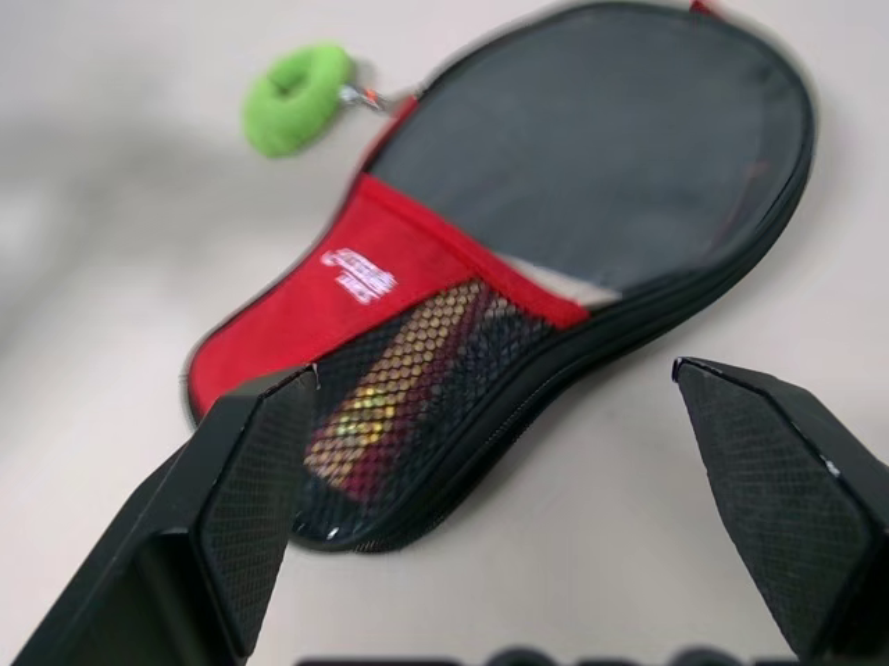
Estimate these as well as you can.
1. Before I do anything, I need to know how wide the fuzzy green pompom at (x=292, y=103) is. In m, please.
The fuzzy green pompom at (x=292, y=103): about 0.074 m.
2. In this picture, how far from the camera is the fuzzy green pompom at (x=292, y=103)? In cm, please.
It's 29.6 cm away.
